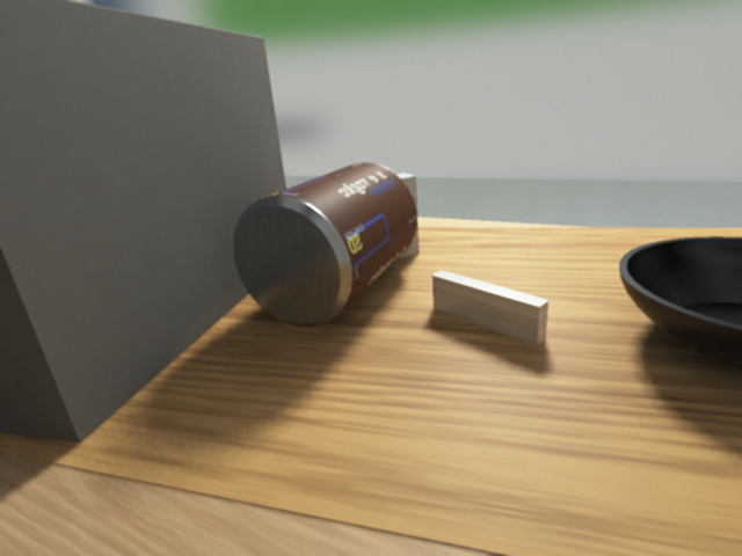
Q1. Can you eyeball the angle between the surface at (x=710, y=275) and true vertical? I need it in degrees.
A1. 46

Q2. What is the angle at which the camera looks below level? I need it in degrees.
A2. 22

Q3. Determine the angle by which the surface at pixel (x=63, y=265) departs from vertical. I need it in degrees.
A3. 0

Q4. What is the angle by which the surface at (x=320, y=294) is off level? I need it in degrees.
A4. 90

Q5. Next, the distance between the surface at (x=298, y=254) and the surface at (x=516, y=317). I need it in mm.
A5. 113

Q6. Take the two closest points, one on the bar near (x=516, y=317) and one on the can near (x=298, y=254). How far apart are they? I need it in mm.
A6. 30

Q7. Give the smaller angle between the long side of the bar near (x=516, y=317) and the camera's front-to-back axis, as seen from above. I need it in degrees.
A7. 40

